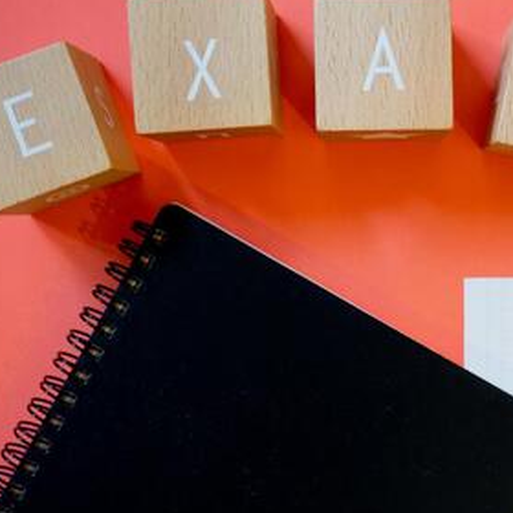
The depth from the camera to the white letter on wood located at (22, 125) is 27.4 cm.
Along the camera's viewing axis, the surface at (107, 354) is 29.4 cm out.
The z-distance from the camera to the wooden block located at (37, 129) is 27.3 cm.
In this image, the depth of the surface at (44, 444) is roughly 29.5 cm.
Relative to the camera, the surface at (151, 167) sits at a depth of 30.7 cm.
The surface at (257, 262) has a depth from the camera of 29.5 cm.
